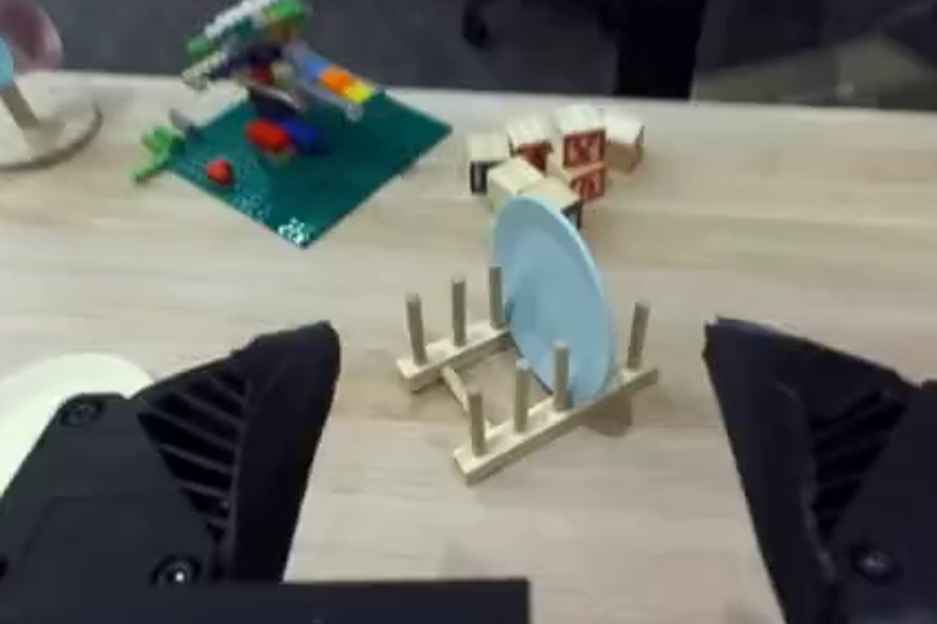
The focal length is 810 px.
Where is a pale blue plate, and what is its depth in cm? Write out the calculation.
Location: (554, 289)
Edge pixels: (526, 197), (582, 403)
Size in pixels = sqrt((582 - 526)^2 + (403 - 197)^2) = 213 px
Real size: about 11.1 cm
Depth = focal length * real size / size in pixels = 810 * 11.1 / 213 = 42.2 cm
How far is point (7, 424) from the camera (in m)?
0.450
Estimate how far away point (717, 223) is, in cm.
55.8
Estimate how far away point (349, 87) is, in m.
0.548
